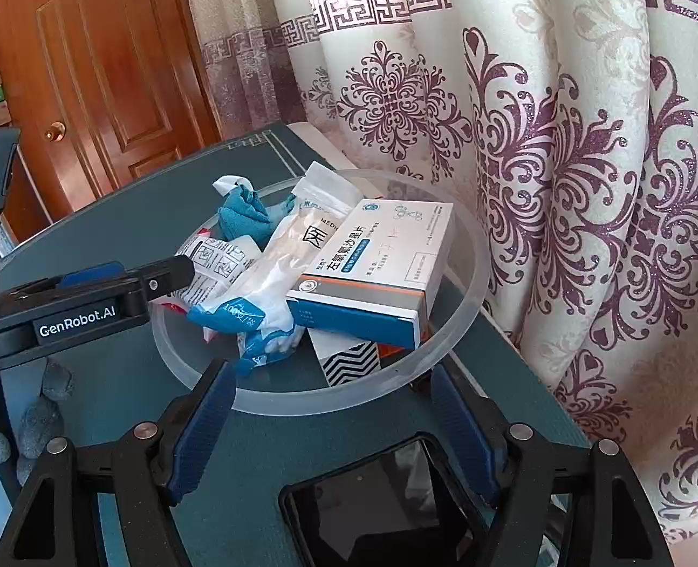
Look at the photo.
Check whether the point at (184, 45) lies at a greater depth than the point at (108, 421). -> yes
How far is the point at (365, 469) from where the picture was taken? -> 131 millimetres
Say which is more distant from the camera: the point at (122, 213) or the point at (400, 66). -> the point at (122, 213)
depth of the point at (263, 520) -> 123 millimetres
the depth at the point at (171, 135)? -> 906 millimetres
